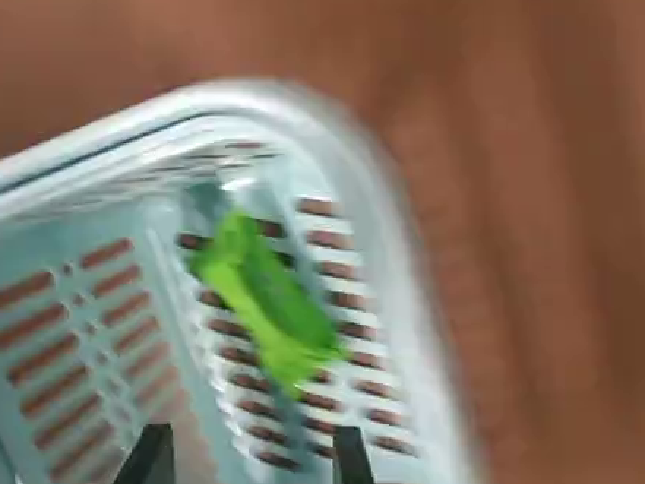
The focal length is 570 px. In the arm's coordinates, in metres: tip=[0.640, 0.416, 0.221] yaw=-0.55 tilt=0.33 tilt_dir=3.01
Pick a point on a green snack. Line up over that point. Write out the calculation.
Green snack: pixel (294, 337)
Where the gripper would land: (376, 257)
Error right in the picture ≈ -0.042 m
Error up in the picture ≈ -0.044 m
Picture right, in the arm's axes = (cos(yaw), sin(yaw)) = (cos(-0.55), sin(-0.55)) = (0.853, -0.523)
Picture up, in the arm's axes = (-sin(yaw), cos(yaw)) = (0.523, 0.853)
Move = error right × picture right + error up × picture up = -0.042 × (0.853, -0.523) + (-0.044) × (0.523, 0.853) = (-0.059, -0.016) m
Goal = tip + move = (0.640, 0.416) + (-0.059, -0.016) = (0.581, 0.400) m
Distance to move = √((-0.059)² + (-0.016)²) = 0.061 m
Lined up before moving (within 0.02 m)? 0.061 ≥ 0.02, so no
